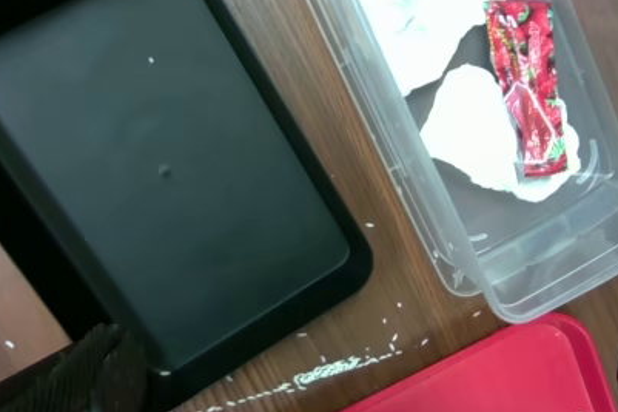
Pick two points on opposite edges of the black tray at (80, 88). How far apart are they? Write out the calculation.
True span: about 19.4 cm
Opposite edges: (1, 241), (265, 73)
Apparent span = sqrt((265 - 1)^2 + (241 - 73)^2) = 313 px
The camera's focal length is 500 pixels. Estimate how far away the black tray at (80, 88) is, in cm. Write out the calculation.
Depth = focal length * true span / apparent span = 500 * 19.4 / 313 = 31.0 cm
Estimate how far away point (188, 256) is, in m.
0.35
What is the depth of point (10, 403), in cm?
6.4
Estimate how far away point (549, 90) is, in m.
0.38
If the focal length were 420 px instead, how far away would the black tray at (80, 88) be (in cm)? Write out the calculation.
Depth = focal length * true span / apparent span = 420 * 19.4 / 313 = 26.0 cm
